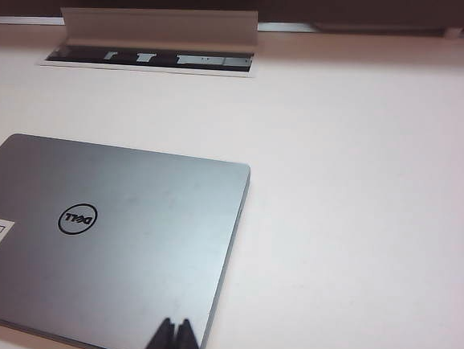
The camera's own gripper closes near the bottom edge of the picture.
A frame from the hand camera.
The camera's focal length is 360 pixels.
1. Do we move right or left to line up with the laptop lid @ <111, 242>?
Left
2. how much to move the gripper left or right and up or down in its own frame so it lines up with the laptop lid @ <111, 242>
9.4 centimetres left; 14.8 centimetres down
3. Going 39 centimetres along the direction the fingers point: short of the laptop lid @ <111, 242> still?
No
